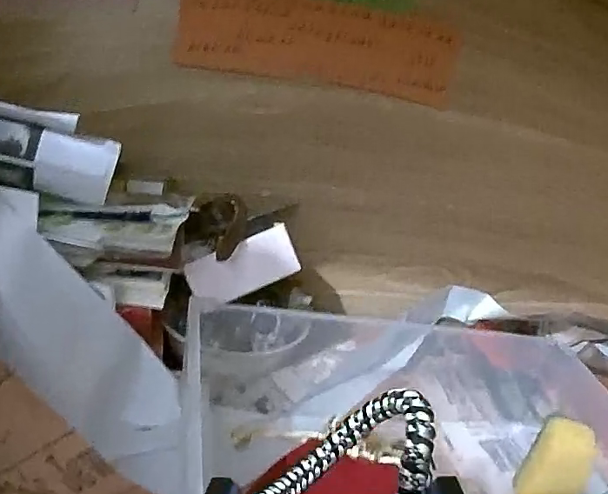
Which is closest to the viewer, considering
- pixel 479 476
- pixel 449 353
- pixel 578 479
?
pixel 578 479

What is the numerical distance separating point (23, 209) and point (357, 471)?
219 millimetres

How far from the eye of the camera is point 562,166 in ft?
1.455

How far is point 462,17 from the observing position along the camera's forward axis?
1.223 feet

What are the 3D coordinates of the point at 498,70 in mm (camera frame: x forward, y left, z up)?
(396, -151, 148)

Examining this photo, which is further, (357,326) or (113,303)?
(357,326)

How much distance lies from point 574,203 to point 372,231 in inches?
7.99

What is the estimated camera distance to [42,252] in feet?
0.803

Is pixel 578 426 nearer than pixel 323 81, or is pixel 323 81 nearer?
pixel 578 426

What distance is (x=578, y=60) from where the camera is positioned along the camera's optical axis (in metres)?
0.400

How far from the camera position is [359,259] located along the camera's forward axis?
0.443m

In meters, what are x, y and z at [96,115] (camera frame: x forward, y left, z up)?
(0.351, 0.144, 0.098)

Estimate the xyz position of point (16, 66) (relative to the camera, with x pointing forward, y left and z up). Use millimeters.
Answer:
(320, 198, 135)

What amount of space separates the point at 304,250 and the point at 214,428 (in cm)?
17.4

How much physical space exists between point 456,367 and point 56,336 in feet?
0.832

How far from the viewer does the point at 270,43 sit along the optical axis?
0.359 m

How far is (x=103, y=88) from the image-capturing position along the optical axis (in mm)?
345

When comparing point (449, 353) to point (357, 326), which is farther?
point (449, 353)

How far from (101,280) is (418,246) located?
0.269 metres

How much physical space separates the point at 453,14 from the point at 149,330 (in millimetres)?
311

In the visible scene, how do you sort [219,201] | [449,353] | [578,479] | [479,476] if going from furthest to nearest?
[219,201]
[449,353]
[479,476]
[578,479]

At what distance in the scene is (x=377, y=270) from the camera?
1.478 ft

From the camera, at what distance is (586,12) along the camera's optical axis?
15.00 inches
